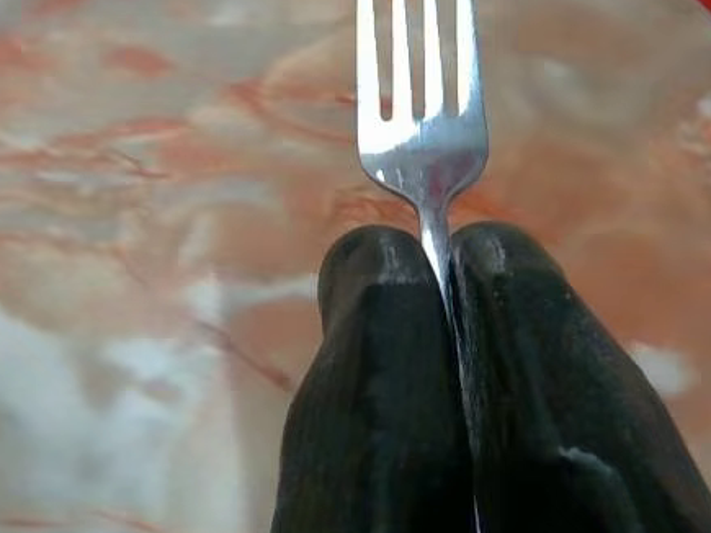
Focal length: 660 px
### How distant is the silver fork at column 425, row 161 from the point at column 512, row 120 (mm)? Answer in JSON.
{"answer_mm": 149}

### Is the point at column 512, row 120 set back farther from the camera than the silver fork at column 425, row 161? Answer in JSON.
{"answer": true}

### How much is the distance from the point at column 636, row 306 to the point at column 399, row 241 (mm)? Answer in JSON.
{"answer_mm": 136}

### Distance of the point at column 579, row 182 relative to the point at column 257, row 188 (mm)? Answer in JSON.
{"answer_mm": 113}

